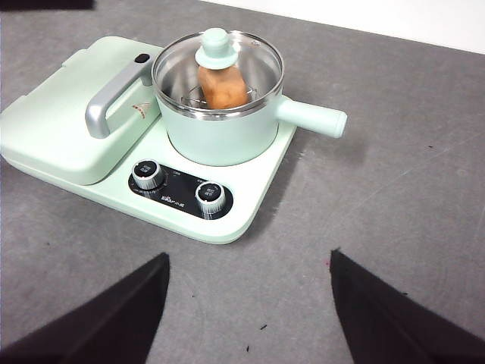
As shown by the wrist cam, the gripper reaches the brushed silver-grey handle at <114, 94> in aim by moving up.
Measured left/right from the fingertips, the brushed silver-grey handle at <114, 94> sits 15.9 cm left.
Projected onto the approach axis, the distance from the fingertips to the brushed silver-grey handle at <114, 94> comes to 31.2 cm.
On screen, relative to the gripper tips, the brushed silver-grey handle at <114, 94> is higher.
